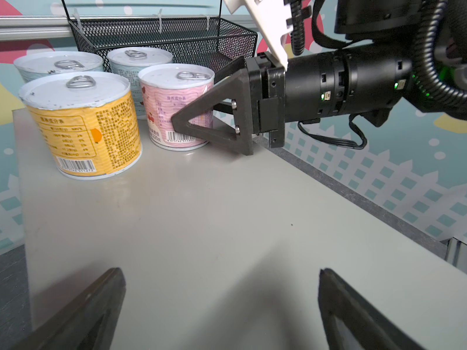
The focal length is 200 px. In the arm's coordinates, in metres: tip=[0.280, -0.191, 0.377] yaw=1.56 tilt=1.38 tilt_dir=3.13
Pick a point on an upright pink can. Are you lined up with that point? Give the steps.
Upright pink can: pixel (166, 100)
Going straight down, the gripper lands at: (216, 300)
Error right in the image ≈ -0.048 m
Error up in the image ≈ 0.133 m
Image right, in the arm's axes = (cos(yaw), sin(yaw)) = (cos(1.56), sin(1.56)) = (0.011, 1.000)
Image up, in the arm's axes = (-sin(yaw), cos(yaw)) = (-1.000, 0.011)
Move = error right × image right + error up × image up = -0.048 × (0.011, 1.000) + 0.133 × (-1.000, 0.011) = (-0.134, -0.047) m
New position = tip + move = (0.280, -0.191) + (-0.134, -0.047) = (0.146, -0.238) m
Length of the move = √((-0.134)² + (-0.047)²) = 0.142 m
Lined up (within 0.02 m)? 0.142 ≥ 0.02, so no
